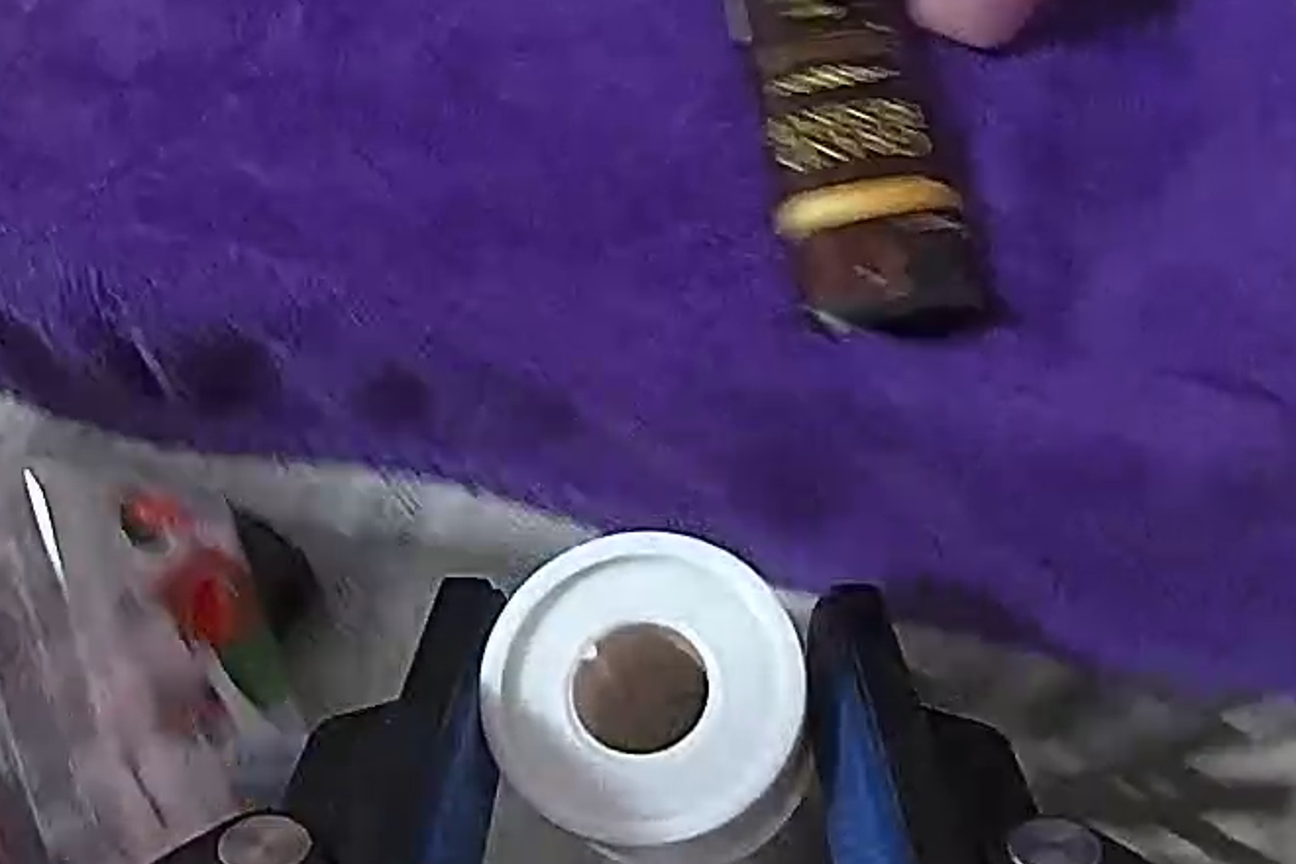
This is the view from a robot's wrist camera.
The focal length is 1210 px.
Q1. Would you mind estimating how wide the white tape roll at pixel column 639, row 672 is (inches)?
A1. Roughly 1.1 in.

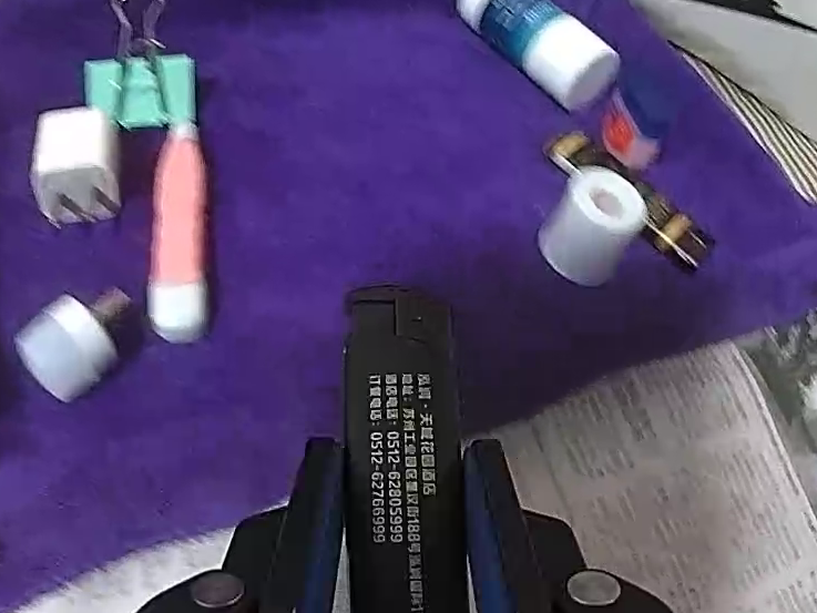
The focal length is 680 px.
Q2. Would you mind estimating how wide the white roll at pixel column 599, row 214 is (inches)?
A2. Roughly 1.1 in.

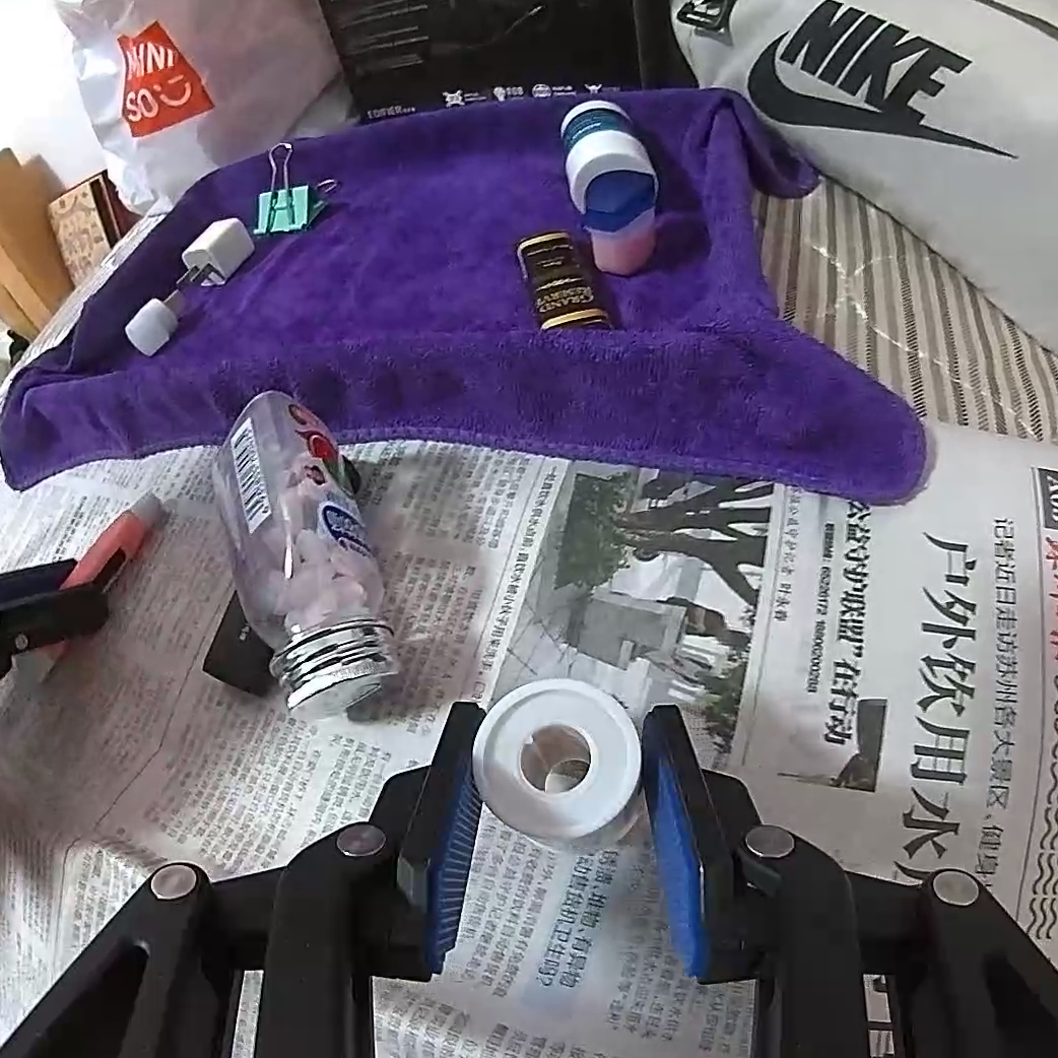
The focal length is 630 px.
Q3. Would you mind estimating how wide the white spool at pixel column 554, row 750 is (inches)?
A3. Roughly 1.1 in.

